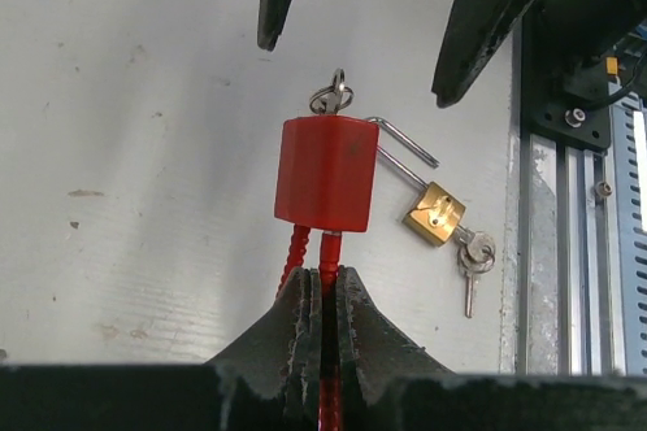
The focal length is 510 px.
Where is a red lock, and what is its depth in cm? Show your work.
Pixel: (328, 151)
Endpoints: (320, 228), (333, 114)
Span in the image = sqrt((333 - 320)**2 + (228 - 114)**2) = 115 px
Actual span ~ 3.0 cm
Distance = focal length * actual span / span in the image = 510 * 3.0 / 115 = 13.3 cm
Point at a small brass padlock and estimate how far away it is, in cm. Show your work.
Pixel: (435, 218)
Endpoints: (418, 202), (455, 229)
Span in the image = sqrt((455 - 418)**2 + (229 - 202)**2) = 46 px
Actual span ~ 2.6 cm
Distance = focal length * actual span / span in the image = 510 * 2.6 / 46 = 28.8 cm
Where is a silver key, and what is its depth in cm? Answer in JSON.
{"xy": [476, 255], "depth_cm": 29.3}
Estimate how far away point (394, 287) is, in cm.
27.8
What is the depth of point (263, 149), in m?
0.282
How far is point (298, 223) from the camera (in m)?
0.140
